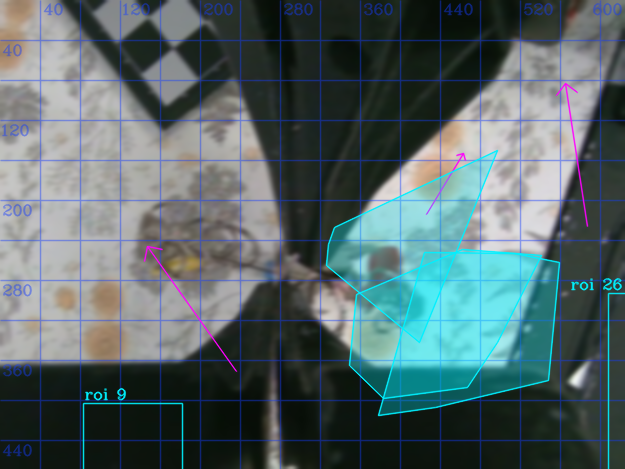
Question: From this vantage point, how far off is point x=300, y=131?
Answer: 3.6 in.

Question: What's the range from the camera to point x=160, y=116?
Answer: 13.8 in.

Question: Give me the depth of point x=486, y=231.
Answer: 14.6 in.

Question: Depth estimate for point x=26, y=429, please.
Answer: 1.1 in.

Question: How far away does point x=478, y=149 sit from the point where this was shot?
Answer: 14.8 in.

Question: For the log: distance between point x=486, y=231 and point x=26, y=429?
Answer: 15.1 in.

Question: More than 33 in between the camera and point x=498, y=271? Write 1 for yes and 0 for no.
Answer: 0

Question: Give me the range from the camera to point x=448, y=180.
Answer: 14.7 in.

